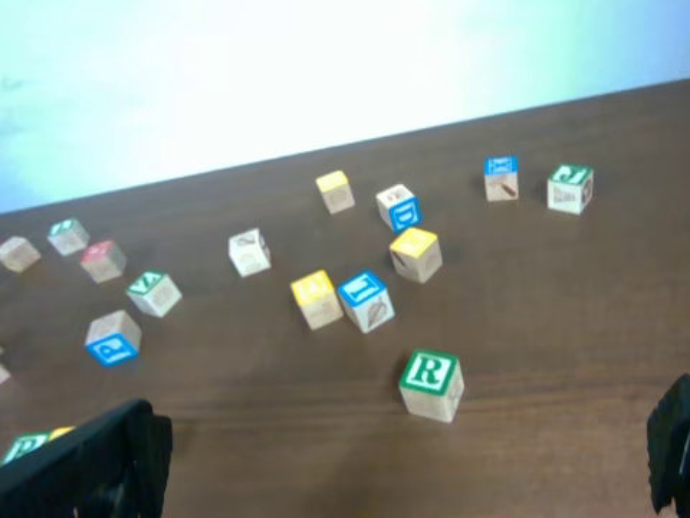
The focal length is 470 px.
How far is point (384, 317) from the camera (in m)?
0.370
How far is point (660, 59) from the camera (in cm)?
54.9
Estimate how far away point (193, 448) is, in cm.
32.4
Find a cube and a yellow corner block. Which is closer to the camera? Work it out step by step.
Cube: at (430, 386), depth ~ 28.3 cm
Yellow corner block: at (312, 287), depth ~ 37.8 cm
Compare the depths: 28.3 < 37.8
Closer to the camera: cube
